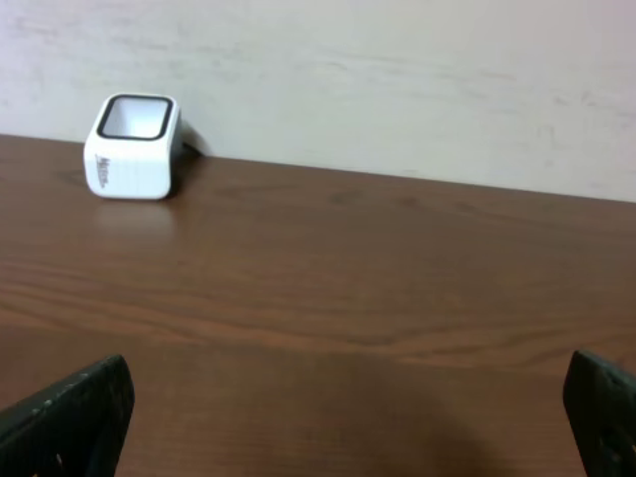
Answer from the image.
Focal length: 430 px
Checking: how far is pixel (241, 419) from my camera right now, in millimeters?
270
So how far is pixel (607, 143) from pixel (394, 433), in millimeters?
528
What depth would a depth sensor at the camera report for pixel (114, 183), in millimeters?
480
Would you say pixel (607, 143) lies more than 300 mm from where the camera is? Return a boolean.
True
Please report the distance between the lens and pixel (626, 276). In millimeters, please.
441
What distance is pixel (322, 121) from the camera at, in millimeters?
579
